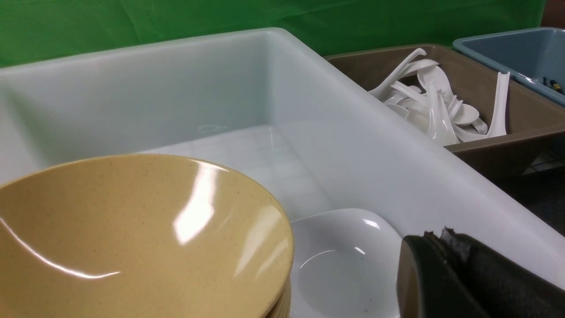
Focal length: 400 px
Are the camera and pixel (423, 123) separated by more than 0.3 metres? Yes.
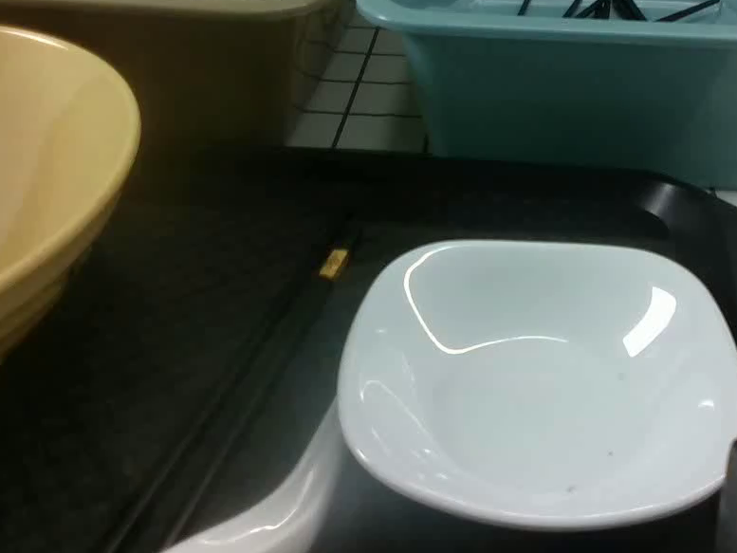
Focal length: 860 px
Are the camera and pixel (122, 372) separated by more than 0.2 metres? Yes.
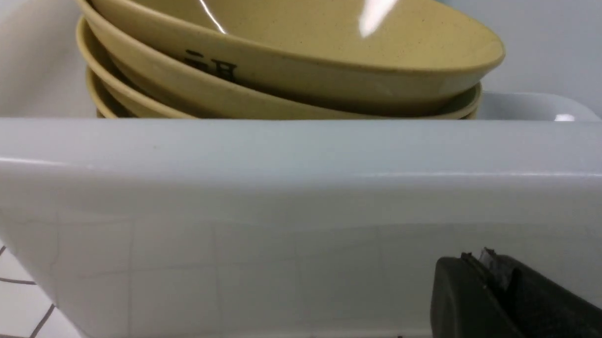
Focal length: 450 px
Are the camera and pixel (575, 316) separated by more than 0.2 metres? No.
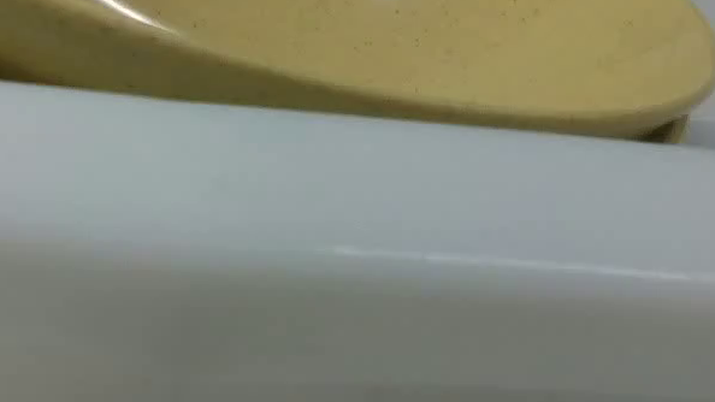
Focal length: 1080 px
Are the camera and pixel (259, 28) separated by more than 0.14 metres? Yes.
